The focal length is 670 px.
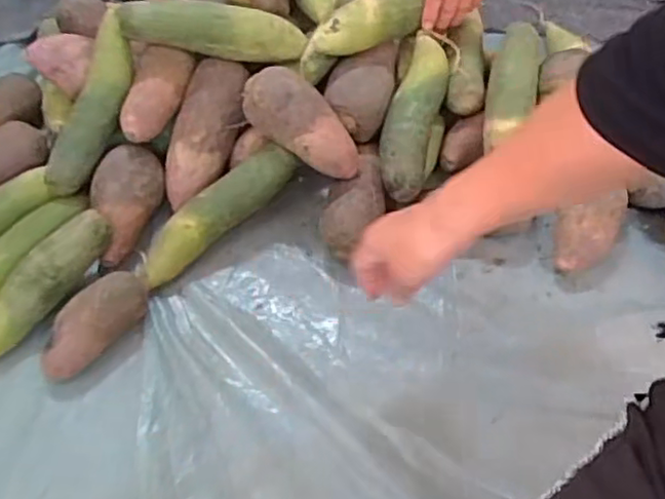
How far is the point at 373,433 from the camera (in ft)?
2.112

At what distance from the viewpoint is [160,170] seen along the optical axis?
2.506 feet

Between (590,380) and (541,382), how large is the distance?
2.05 inches

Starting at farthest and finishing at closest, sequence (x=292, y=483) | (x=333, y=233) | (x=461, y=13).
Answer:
(x=461, y=13), (x=333, y=233), (x=292, y=483)

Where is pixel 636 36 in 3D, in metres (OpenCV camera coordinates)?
(0.157, -0.110, 0.344)

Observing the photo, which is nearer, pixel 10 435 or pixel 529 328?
pixel 10 435

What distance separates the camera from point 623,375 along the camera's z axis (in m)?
0.688

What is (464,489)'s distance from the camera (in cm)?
61.1

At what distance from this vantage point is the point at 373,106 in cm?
76.3

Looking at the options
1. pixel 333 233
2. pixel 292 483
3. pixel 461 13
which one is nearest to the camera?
pixel 292 483

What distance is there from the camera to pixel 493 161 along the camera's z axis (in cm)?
44.9

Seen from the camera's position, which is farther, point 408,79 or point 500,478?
point 408,79

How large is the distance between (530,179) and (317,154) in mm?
334

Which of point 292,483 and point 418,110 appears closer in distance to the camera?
point 292,483

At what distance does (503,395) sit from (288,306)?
0.803 feet

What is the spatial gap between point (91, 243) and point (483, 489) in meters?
0.458

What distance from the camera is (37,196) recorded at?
0.749m

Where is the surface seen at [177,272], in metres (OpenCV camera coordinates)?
(-0.172, 0.025, 0.734)

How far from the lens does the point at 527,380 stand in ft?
2.245

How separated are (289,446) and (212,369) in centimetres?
11.6

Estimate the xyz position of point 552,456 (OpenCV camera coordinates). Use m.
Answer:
(0.209, 0.197, 0.633)

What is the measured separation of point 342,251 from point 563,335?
0.839 ft

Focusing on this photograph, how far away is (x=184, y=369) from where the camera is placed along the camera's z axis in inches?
26.79
